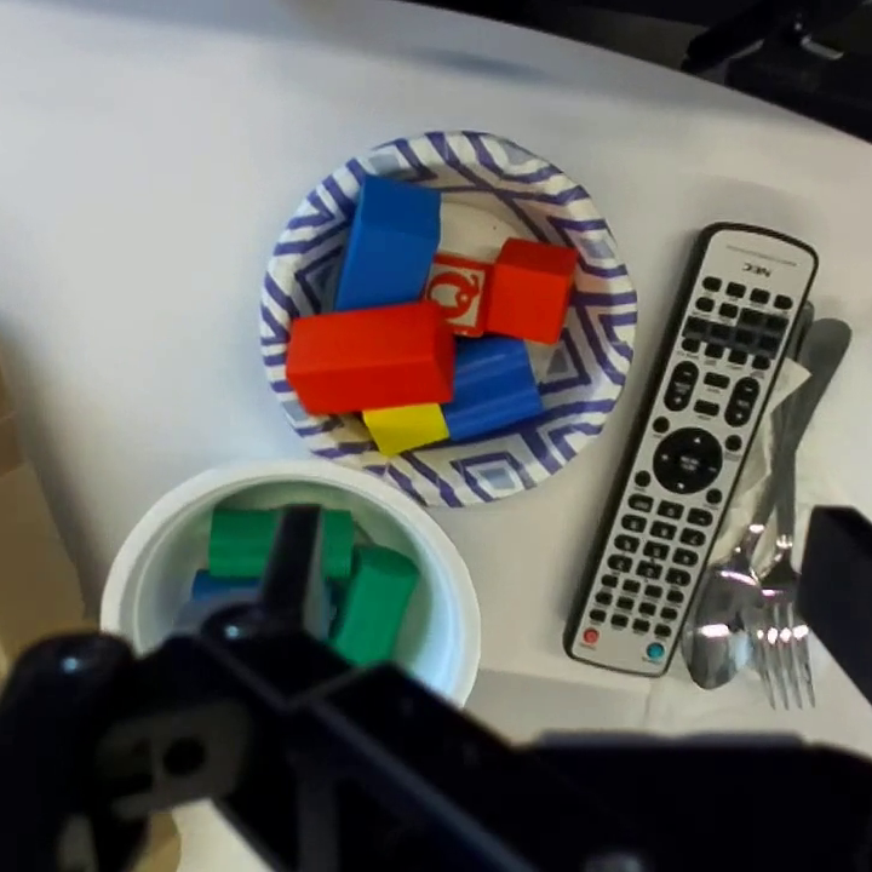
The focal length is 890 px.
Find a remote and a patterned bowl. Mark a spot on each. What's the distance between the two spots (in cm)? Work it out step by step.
Remote: pixel (690, 451), depth ≈ 38.5 cm
Patterned bowl: pixel (597, 303), depth ≈ 36.4 cm
Gap in the image plane ≈ 7.6 cm
Depth gap = 38.5 − 36.4 = 2.1 cm
Total distance = √(gap in the image plane² + depth gap²) = √(7.6² + 2.1²) = 7.9 cm
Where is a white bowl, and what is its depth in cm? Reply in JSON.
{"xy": [290, 481], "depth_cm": 36.0}
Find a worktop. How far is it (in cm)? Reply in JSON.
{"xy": [93, 133], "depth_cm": 36.4}
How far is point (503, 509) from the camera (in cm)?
40.8
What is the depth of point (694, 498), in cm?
39.1
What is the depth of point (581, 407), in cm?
36.8
